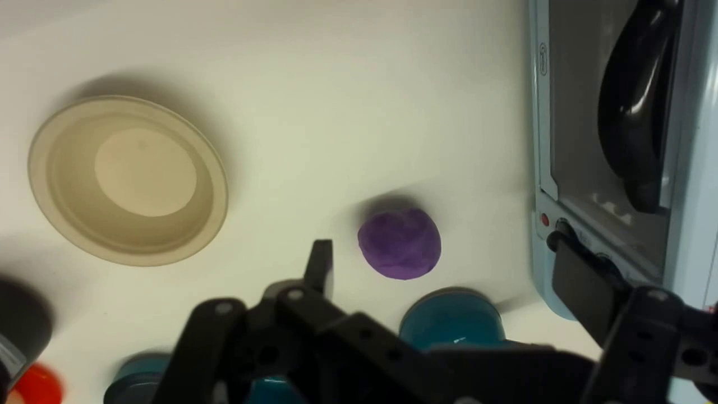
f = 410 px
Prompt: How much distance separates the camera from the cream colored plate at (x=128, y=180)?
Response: 0.38 m

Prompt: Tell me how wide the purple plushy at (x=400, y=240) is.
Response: 0.08 m

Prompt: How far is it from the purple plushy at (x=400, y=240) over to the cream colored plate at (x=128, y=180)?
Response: 0.26 m

